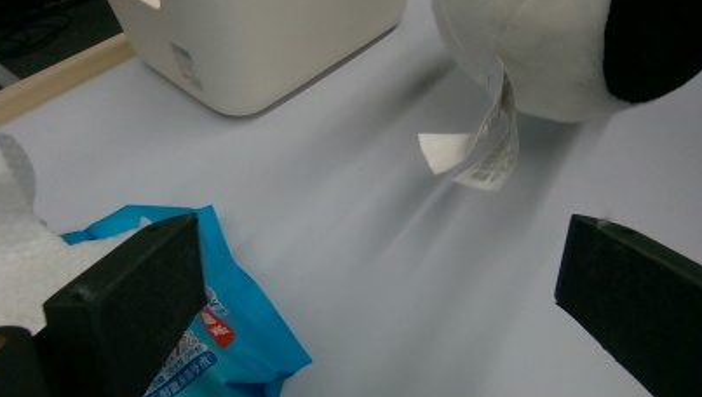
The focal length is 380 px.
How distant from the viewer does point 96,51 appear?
36.4 cm

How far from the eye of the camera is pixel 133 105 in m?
0.327

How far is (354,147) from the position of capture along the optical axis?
11.76 inches

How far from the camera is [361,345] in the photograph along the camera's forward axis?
20.4 cm

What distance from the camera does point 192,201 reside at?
26.2 cm

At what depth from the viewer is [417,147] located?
0.983 feet

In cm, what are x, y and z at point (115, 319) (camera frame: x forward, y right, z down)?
(6.1, -3.9, 2.0)

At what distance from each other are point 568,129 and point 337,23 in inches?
8.44

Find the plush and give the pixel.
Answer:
(542, 53)

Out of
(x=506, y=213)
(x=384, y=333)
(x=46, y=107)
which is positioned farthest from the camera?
(x=46, y=107)

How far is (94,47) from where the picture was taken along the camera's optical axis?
0.369 metres

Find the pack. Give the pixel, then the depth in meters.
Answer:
(230, 340), 0.161 meters

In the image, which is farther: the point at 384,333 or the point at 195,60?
the point at 195,60

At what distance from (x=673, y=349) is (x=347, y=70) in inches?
13.27

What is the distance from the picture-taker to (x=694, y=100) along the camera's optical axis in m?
0.335

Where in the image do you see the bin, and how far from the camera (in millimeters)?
(256, 46), 270 millimeters

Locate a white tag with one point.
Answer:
(486, 141)

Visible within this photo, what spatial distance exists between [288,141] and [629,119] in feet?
0.944

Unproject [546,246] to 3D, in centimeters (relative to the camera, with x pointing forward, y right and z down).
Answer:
(24.5, 12.6, 3.1)

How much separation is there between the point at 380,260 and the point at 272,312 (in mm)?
80

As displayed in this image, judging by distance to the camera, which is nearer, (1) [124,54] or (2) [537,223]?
(2) [537,223]
